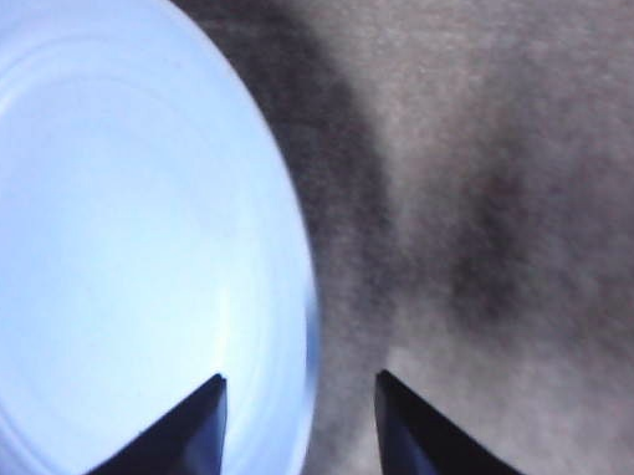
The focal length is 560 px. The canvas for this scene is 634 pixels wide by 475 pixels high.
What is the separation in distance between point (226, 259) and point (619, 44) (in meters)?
0.110

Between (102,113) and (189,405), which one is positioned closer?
(189,405)

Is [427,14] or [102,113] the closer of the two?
[427,14]

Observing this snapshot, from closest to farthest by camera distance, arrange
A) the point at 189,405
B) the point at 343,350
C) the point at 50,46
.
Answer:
1. the point at 189,405
2. the point at 343,350
3. the point at 50,46

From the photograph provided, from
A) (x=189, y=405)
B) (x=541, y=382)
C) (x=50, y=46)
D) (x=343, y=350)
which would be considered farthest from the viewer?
(x=50, y=46)

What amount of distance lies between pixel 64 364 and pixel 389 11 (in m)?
0.160

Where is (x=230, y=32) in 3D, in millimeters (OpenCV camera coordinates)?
(-24, -58, 161)

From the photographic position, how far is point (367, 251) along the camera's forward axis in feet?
0.484

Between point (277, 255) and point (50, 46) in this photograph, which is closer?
point (277, 255)

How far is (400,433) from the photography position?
0.325 feet

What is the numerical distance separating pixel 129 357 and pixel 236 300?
0.049 meters

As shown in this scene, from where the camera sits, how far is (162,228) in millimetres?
175

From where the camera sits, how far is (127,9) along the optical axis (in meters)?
0.161

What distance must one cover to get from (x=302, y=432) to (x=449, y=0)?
113mm

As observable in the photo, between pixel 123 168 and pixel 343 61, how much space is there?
0.080 metres

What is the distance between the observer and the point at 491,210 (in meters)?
0.133

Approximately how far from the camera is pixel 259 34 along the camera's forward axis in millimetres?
157

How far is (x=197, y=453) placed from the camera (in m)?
0.093

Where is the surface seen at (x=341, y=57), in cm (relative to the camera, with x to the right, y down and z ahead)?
(0.6, -4.6, 14.6)

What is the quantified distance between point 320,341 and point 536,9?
0.314 feet

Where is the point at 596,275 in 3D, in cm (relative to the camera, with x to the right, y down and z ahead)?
(6.0, 0.8, 12.4)

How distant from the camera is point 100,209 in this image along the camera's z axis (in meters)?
0.186

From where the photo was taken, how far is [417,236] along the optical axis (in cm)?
14.1
